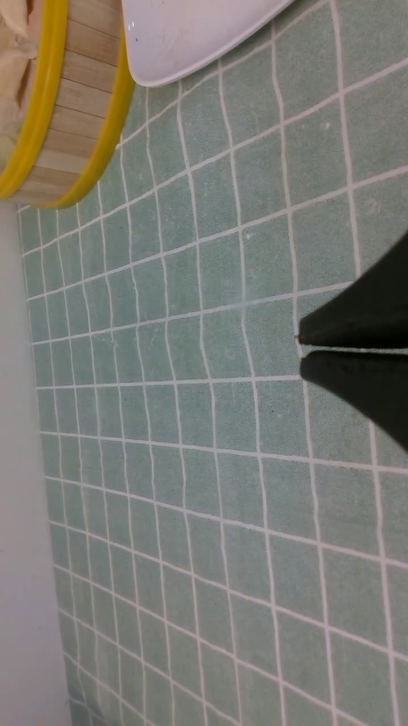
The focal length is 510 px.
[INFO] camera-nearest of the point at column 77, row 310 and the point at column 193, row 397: The point at column 193, row 397
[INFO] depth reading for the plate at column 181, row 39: 32.8 centimeters
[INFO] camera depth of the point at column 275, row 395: 30.6 centimeters
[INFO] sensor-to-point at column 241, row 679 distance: 34.7 centimeters
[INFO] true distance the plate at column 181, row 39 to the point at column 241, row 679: 42.2 centimeters
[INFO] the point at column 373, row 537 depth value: 26.4 centimeters
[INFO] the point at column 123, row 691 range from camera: 46.9 centimeters
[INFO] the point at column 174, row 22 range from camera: 33.3 centimeters
